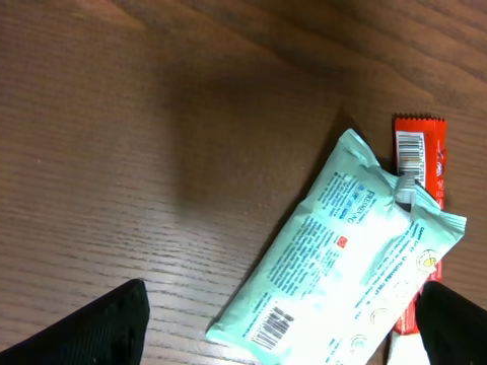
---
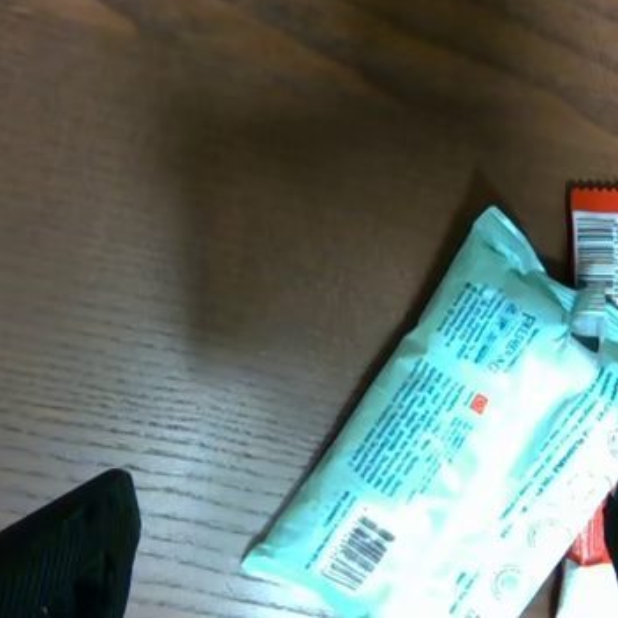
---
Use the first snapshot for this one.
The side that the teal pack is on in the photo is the right.
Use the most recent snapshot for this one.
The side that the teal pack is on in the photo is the right.
